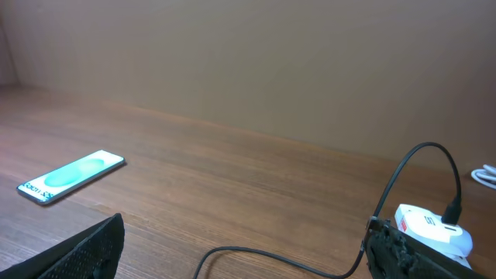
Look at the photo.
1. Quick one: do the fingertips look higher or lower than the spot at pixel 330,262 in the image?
In the image, the fingertips appear higher than the spot at pixel 330,262.
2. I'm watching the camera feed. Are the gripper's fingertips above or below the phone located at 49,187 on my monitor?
The gripper's fingertips appear below the phone located at 49,187 in the image.
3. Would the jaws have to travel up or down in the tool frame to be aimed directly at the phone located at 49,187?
It's down in the gripper's frame.
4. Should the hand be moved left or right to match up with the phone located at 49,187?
Hmm, left.
